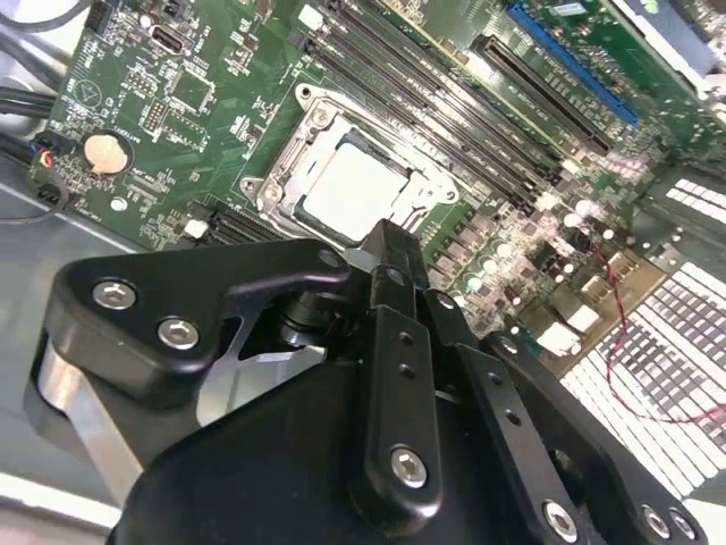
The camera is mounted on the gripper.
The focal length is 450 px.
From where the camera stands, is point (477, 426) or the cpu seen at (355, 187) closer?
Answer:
point (477, 426)
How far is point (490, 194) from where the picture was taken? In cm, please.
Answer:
approx. 25.4 cm
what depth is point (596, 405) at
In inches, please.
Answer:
approx. 9.6 in
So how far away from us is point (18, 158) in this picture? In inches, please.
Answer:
approx. 9.4 in
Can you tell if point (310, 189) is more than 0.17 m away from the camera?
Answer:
yes
